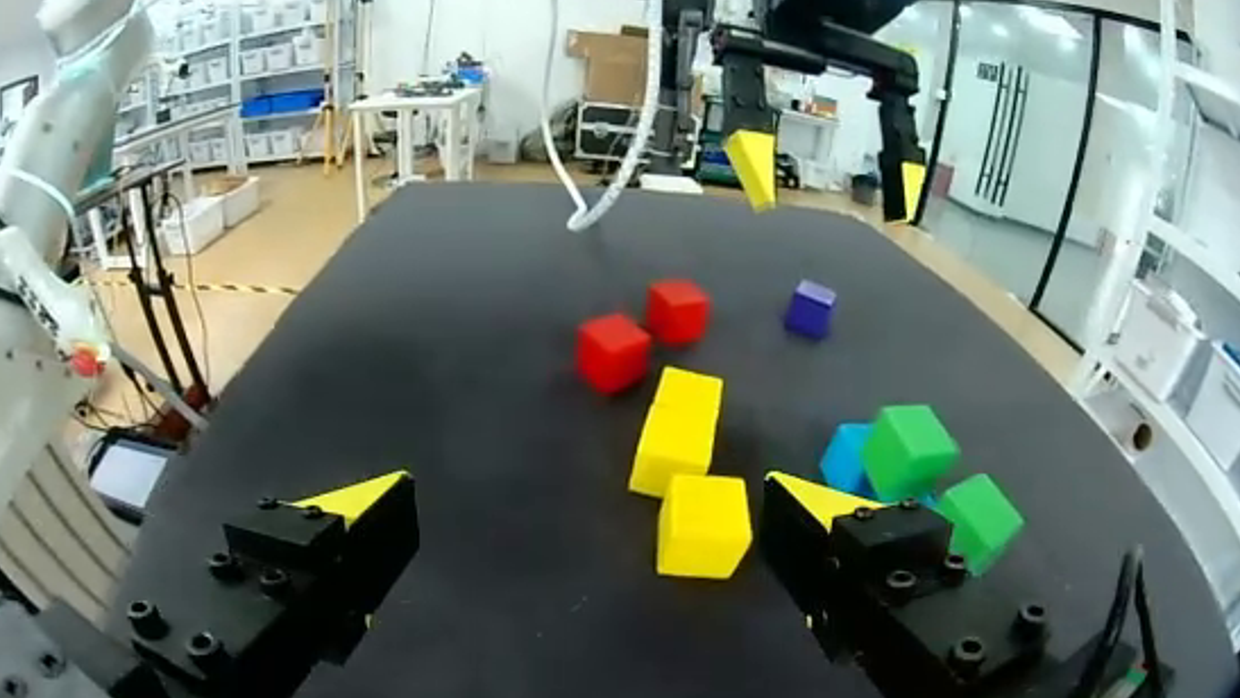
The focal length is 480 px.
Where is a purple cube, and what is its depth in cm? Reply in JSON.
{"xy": [810, 311], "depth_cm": 33.6}
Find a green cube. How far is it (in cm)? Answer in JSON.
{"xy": [912, 452], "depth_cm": 15.2}
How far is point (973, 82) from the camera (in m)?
2.861
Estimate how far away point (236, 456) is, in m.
0.179
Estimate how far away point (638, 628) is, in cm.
14.5
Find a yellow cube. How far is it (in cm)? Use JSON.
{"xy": [706, 531], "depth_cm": 15.3}
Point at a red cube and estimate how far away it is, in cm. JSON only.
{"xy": [615, 350], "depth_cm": 25.1}
